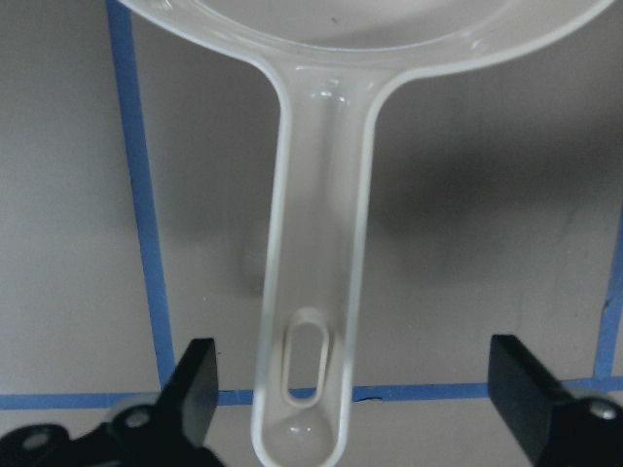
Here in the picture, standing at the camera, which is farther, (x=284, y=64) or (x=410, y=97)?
(x=410, y=97)

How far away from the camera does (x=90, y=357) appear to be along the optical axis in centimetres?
24.3

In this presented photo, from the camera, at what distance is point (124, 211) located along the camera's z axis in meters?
0.221

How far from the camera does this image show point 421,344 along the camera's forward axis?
0.798ft

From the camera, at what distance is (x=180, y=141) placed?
0.212 meters

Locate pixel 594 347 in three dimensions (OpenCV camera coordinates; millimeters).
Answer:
(149, 63, 246)

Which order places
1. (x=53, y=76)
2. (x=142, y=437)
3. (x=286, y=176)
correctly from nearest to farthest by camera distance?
(x=142, y=437) < (x=286, y=176) < (x=53, y=76)

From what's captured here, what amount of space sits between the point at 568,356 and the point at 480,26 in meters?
0.178

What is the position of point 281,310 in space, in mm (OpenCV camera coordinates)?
(-14, 29, 167)

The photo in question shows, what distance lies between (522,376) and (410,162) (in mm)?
121

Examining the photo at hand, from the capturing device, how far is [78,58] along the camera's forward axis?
7.92 inches

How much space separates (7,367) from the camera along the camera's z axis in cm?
24.4

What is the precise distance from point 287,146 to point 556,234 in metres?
0.144

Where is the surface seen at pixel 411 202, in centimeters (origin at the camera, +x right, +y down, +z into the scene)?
(4.5, -1.4, 22.2)

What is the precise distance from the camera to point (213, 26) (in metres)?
0.195

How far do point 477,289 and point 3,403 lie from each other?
10.44 inches

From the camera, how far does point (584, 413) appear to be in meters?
0.098

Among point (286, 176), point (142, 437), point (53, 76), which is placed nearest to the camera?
point (142, 437)

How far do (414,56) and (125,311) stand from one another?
18.8 centimetres

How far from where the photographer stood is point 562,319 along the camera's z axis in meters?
0.240

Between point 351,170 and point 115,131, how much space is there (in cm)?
11.3

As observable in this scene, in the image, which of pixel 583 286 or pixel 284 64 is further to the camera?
pixel 583 286
